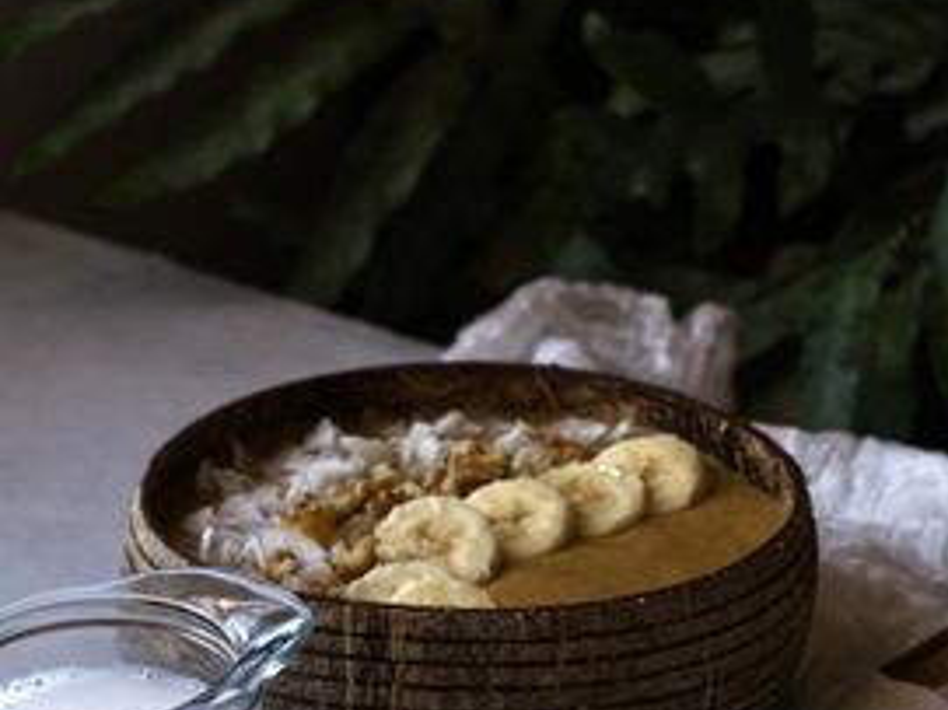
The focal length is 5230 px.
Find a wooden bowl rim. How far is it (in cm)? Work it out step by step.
Position in the image: (487, 379)
Edge pixels: (152, 456), (809, 498)
Apparent size = √((809 − 152)² + (498 − 456)²) = 658 px
Real size ≈ 13.4 cm
Depth = focal length × real size / apparent size = 5230 × 13.4 / 658 = 106.5 cm
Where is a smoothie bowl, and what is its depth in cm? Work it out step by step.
Position in the image: (498, 596)
Edge pixels: (127, 547), (799, 638)
Apparent size = √((799 − 127)² + (638 − 547)²) = 678 px
Real size ≈ 13.3 cm
Depth = focal length × real size / apparent size = 5230 × 13.3 / 678 = 102.6 cm
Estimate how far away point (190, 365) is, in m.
1.33
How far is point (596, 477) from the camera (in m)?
1.06
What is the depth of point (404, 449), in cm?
109.1
